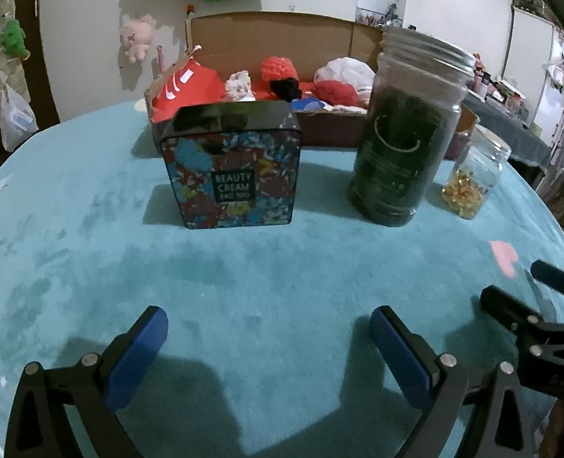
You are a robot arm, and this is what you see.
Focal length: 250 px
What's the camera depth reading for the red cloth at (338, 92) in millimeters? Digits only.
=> 294
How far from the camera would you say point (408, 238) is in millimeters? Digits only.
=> 153
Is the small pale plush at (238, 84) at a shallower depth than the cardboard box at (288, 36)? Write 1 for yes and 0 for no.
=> 1
